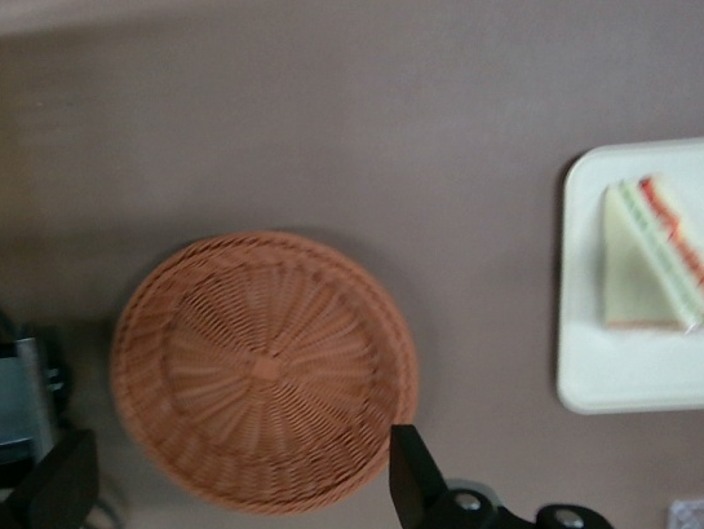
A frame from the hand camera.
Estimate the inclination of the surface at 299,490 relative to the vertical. 41 deg
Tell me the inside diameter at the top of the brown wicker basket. 275 millimetres
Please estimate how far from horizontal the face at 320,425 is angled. 2 deg
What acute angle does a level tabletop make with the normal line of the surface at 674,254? 44 deg
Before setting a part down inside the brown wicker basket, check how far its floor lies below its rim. 44 millimetres
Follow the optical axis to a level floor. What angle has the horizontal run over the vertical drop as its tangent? 14 deg
